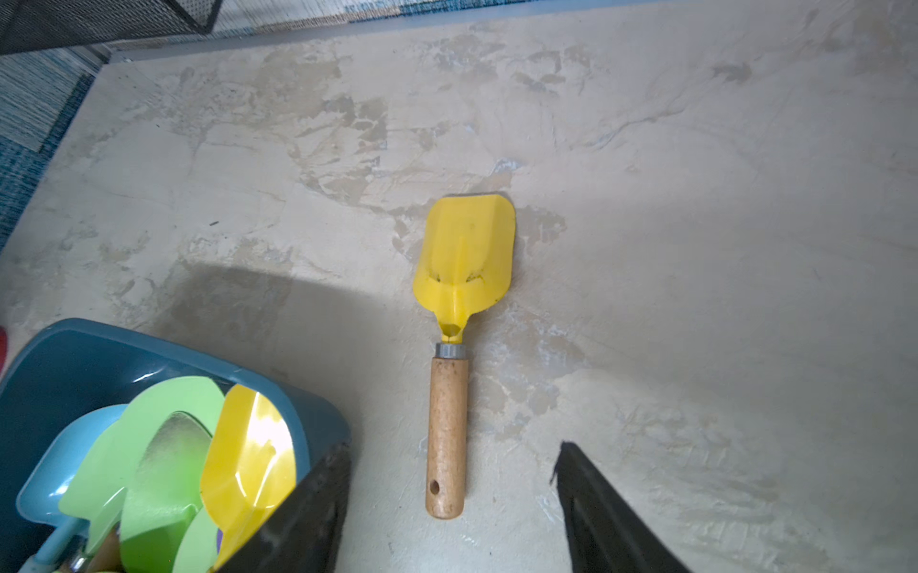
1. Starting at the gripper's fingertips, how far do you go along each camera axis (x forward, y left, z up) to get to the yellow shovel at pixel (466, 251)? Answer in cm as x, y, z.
(11.2, -0.8, 7.0)
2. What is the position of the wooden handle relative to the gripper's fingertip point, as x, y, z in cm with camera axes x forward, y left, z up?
(8.8, 0.4, 0.6)
